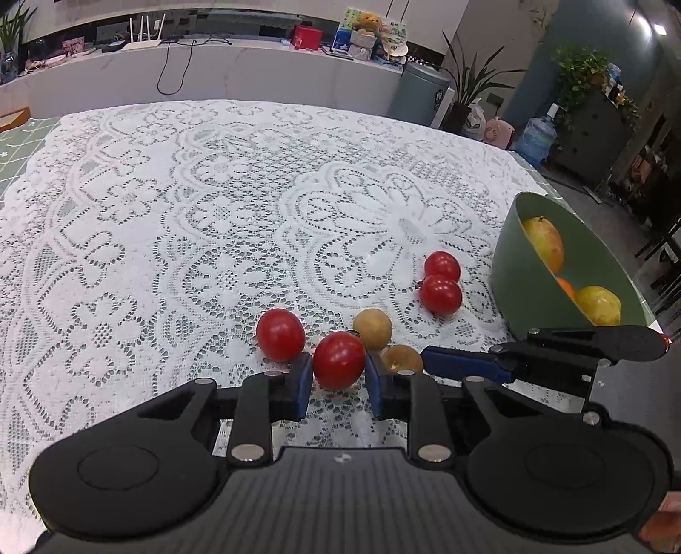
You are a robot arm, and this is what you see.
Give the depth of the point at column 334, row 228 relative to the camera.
I'd say 279 mm.
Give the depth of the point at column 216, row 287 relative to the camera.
I'd say 209 mm.
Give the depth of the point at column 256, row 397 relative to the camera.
I'd say 88 mm.
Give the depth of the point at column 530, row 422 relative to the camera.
I'd say 63 mm.
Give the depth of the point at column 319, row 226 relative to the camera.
I'd say 277 mm.
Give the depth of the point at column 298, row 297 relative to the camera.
I'd say 224 mm.
